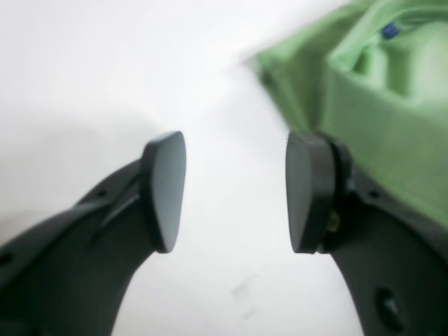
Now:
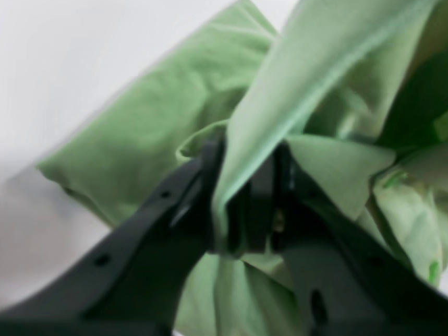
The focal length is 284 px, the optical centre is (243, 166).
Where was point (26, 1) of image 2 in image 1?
out of view
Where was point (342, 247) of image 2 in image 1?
on the gripper
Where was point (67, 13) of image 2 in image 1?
out of view
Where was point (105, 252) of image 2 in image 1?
on the gripper
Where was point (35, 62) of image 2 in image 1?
out of view
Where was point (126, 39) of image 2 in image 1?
out of view
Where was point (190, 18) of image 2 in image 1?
out of view
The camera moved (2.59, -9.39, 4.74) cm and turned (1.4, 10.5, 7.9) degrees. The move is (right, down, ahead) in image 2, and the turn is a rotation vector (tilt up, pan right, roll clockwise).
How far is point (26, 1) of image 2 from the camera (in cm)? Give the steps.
In image 1: out of view, so can't triangulate
Depth by eye ≈ 17.1 cm
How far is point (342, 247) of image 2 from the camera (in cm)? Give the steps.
In image 1: it moves with the camera, so can't triangulate
Depth by eye ≈ 6.6 cm
